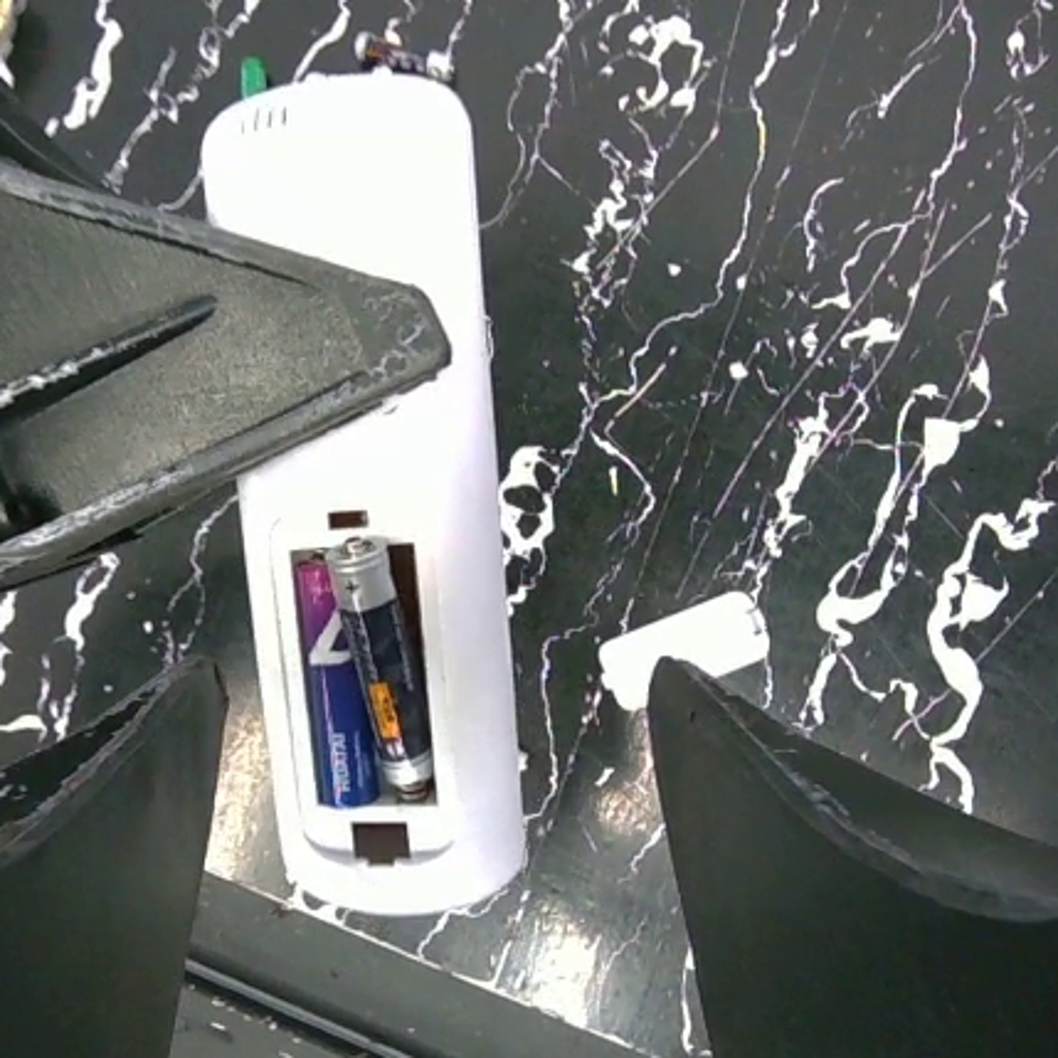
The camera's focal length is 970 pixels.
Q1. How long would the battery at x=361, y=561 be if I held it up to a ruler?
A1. around 4.7 centimetres

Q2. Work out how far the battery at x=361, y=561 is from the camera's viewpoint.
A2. around 15.2 centimetres

